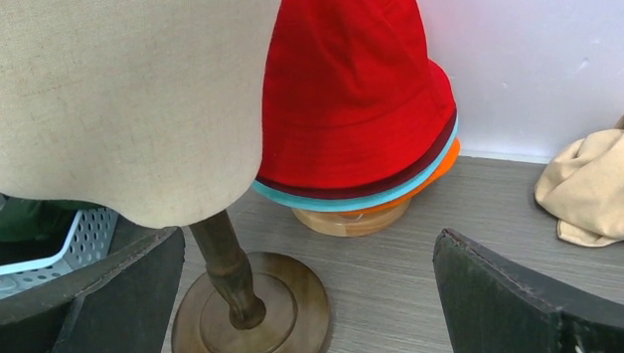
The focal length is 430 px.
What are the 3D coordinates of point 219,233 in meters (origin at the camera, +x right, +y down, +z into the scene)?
(-0.065, 0.040, 0.302)

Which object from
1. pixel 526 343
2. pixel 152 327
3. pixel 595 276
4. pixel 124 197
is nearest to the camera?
pixel 526 343

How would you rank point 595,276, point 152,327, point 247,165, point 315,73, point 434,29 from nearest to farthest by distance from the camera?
point 152,327 → point 247,165 → point 315,73 → point 595,276 → point 434,29

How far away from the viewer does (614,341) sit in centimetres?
6.0

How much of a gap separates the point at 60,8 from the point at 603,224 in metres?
0.48

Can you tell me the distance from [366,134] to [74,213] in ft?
1.06

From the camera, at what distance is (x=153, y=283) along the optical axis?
0.12 meters

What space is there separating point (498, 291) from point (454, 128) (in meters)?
0.35

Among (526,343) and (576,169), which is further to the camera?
(576,169)

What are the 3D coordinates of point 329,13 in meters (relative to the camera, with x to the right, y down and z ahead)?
(0.013, -0.123, 0.328)

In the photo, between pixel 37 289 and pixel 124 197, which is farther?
pixel 124 197

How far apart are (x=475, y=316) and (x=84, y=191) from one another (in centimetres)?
18.3

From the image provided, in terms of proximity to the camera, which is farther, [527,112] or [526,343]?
[527,112]

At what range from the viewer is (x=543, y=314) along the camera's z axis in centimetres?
7.8

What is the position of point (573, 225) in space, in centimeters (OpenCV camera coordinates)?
(27.6, 5.1, 44.8)

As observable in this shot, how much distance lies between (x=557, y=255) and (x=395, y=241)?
16.4 cm

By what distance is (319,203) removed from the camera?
395 mm

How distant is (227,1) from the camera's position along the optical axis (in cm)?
17.3

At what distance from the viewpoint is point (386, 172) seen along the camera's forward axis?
37.2 centimetres

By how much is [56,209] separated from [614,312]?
1.587 ft

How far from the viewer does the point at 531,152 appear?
0.55 m

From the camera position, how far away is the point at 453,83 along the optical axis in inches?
20.88

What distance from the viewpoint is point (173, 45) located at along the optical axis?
0.557 feet
